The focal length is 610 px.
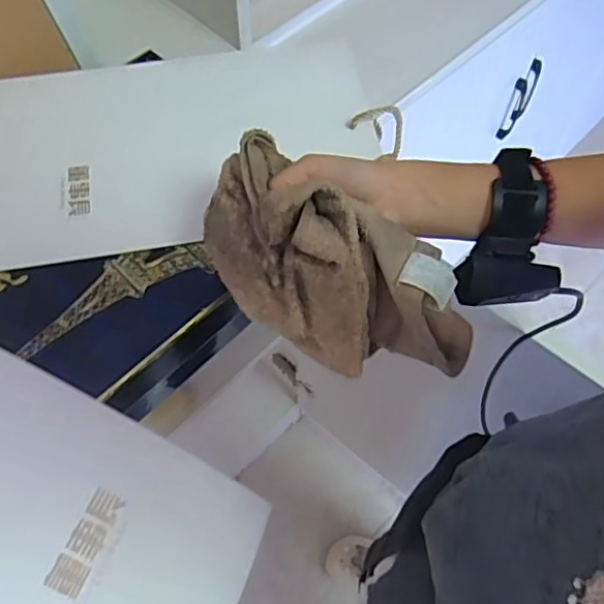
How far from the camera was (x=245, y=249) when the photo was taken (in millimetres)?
418

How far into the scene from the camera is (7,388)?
34.4cm

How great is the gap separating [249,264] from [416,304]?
117 mm

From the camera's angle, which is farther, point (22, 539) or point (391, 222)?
point (391, 222)

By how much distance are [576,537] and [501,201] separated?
0.747ft

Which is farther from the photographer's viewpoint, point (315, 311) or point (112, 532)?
point (315, 311)

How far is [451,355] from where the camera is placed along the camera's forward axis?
0.418 metres

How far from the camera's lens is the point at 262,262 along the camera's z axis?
417 millimetres

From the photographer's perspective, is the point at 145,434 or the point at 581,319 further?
the point at 581,319

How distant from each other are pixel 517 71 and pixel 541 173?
1.014m

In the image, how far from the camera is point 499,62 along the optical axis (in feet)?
4.193

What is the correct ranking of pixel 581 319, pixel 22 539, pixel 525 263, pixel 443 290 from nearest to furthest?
1. pixel 22 539
2. pixel 443 290
3. pixel 525 263
4. pixel 581 319

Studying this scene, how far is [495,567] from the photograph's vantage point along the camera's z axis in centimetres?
29.2

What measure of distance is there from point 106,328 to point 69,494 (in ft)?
0.723

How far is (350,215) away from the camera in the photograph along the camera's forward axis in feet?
1.268

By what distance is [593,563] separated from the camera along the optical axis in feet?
0.775

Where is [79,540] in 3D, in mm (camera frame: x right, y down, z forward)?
(-113, 121, 316)

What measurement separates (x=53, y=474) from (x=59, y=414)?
3.4 cm

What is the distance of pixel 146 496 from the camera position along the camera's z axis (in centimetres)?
34.5

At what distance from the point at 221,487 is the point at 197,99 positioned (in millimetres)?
422

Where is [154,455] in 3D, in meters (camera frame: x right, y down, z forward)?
(-0.086, 0.089, 0.360)

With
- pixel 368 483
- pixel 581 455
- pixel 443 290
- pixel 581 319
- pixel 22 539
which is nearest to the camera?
pixel 581 455

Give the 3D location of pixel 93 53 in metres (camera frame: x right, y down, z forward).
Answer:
(-0.222, -0.265, 0.651)
